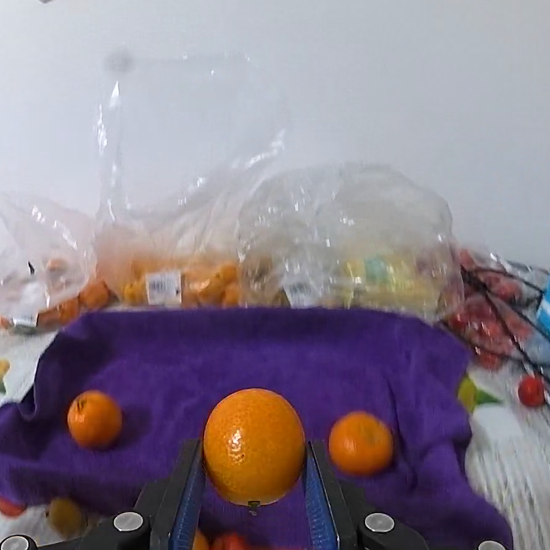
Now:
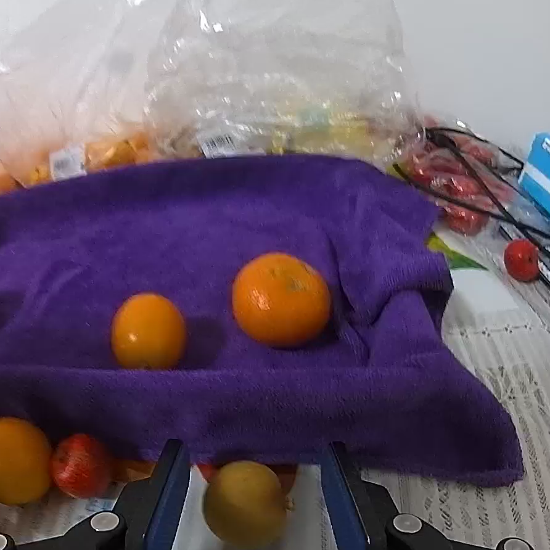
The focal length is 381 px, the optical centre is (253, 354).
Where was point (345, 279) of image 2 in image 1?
[401, 417]
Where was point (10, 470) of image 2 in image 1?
out of view
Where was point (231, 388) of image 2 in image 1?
hidden
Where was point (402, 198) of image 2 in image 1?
[444, 347]
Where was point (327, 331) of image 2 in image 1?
[391, 466]
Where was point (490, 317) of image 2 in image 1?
[502, 443]
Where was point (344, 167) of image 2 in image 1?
[401, 322]
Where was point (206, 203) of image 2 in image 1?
[292, 345]
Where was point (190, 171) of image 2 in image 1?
[279, 317]
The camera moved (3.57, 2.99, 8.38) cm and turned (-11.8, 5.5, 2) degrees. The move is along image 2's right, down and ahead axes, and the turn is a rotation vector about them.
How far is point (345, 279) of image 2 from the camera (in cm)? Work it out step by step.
In image 1: (401, 417)
Lens distortion: too large to triangulate
Depth by eye ≈ 18.8 cm
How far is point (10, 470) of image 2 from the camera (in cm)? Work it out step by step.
In image 1: out of view, so can't triangulate
Depth by eye ≈ 11.2 cm
